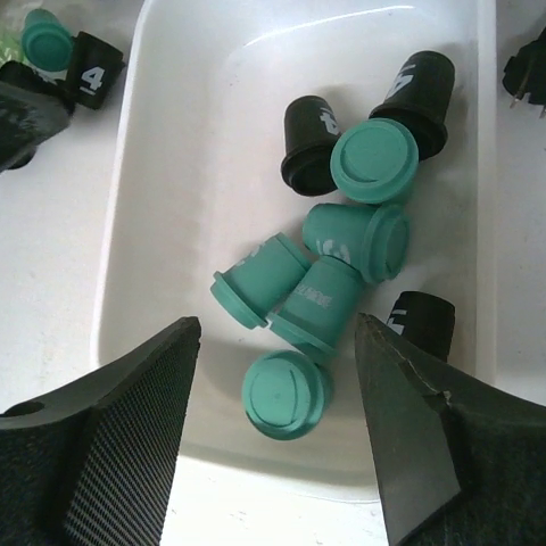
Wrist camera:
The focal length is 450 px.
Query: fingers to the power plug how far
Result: roughly 6.3 inches
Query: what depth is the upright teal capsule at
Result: Estimated at 7.0 inches.
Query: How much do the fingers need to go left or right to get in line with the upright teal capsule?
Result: 0.4 inches to the right.
